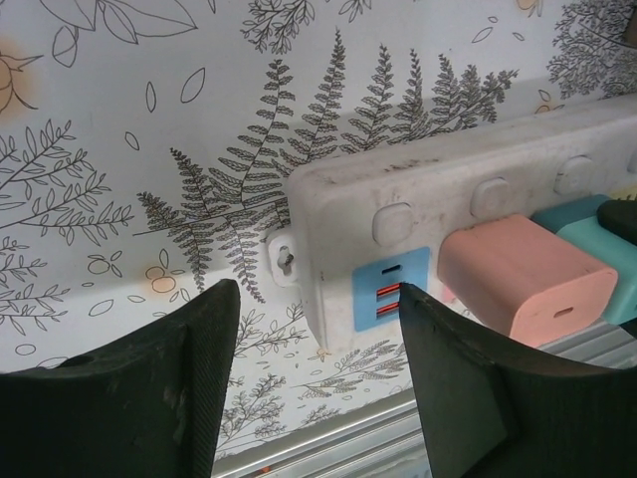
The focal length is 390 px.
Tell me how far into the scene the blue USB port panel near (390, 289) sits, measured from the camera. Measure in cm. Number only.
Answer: 15.4
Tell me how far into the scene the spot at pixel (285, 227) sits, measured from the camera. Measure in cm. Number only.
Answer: 16.1
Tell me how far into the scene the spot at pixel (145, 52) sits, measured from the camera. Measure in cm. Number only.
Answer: 11.4
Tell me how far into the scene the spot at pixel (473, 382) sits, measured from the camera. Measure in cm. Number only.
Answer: 7.6
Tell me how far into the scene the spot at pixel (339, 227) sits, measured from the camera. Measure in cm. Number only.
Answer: 13.1
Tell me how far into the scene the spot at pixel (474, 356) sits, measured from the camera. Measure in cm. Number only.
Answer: 7.8
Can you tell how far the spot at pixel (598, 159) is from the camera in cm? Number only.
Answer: 15.9
